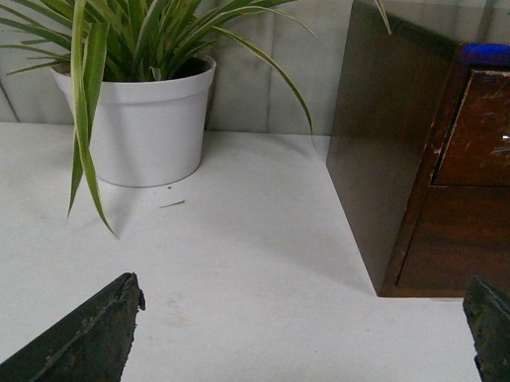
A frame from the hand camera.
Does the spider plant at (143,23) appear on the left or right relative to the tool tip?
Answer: Left.
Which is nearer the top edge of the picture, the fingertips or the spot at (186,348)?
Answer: The fingertips.
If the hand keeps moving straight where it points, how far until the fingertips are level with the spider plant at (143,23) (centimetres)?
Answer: ~33.1 cm.
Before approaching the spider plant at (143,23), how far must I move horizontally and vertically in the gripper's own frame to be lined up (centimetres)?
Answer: Left by 12.1 cm and up by 3.9 cm.
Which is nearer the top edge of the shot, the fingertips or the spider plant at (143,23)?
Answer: The spider plant at (143,23).
